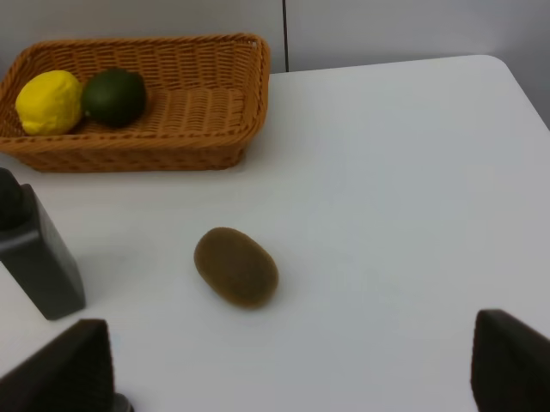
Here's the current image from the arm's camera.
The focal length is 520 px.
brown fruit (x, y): [236, 266]
